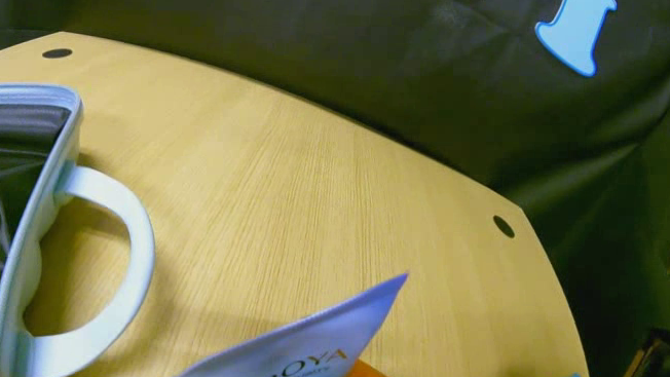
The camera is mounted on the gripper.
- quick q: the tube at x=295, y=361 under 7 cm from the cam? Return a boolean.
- false
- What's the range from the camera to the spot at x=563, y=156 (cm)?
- 56.9 cm
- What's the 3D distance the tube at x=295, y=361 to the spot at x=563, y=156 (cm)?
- 70.6 cm
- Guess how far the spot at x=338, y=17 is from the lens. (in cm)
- 46.4 cm
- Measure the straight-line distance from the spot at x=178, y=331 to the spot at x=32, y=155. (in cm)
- 20.8 cm
